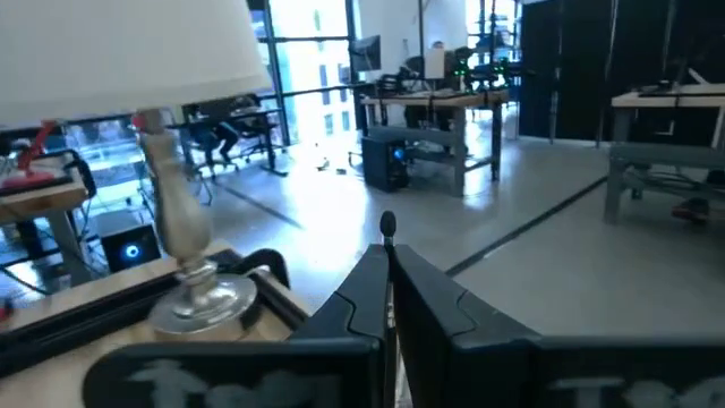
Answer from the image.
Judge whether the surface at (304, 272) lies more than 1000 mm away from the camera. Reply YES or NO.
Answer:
YES.
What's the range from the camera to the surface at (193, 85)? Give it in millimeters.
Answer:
292 mm.
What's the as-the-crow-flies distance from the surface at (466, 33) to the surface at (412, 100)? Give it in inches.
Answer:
50.3 in.
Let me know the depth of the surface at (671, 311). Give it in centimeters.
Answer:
159.0 cm.
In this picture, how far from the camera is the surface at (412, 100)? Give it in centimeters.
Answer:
323.7 cm.
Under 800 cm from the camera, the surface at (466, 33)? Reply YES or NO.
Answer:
YES.
